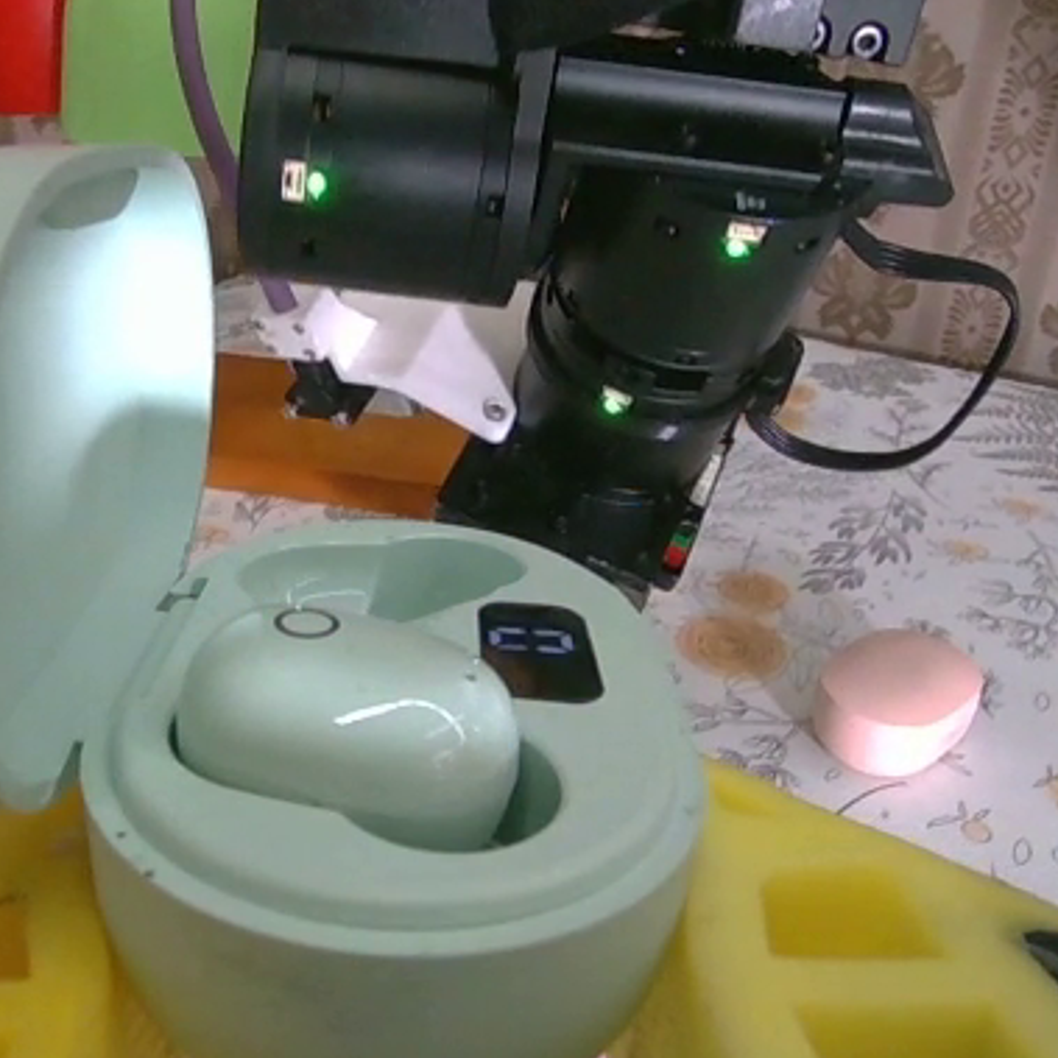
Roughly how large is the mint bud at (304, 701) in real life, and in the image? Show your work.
Real size ≈ 2.0 cm
Edges: (191, 664), (515, 770)
Size in pixels = √((515 − 191)² + (770 − 664)²) = 341 px
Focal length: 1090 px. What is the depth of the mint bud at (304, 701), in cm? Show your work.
Depth = focal length × real size / size in pixels = 1090 × 2.0 / 341 = 6.4 cm
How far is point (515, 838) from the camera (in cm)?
6.7
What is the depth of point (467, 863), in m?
0.056
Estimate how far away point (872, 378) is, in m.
0.641
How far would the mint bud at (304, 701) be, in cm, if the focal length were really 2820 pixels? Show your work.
Depth = focal length × real size / size in pixels = 2820 × 2.0 / 341 = 16.5 cm
